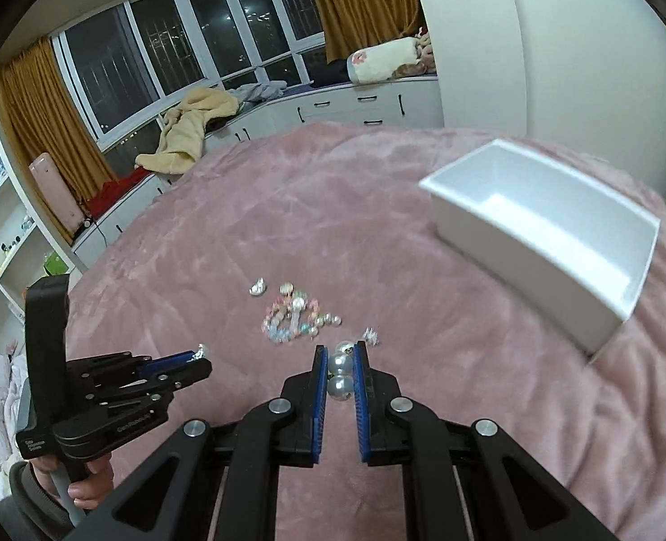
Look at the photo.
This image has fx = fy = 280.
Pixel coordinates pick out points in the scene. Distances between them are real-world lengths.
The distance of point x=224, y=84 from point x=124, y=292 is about 2528 mm.
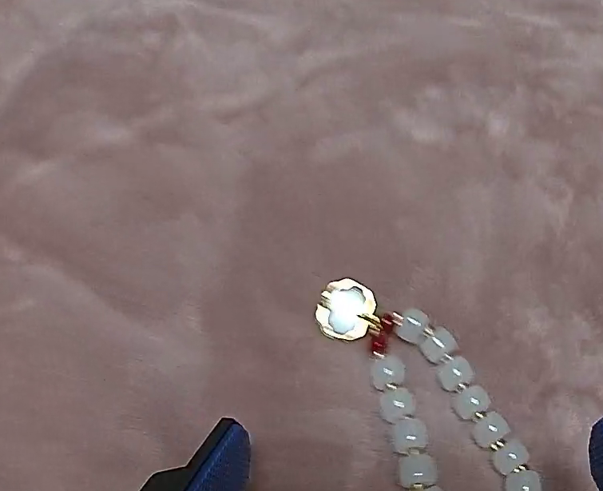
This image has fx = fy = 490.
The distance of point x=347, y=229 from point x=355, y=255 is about 11 mm.
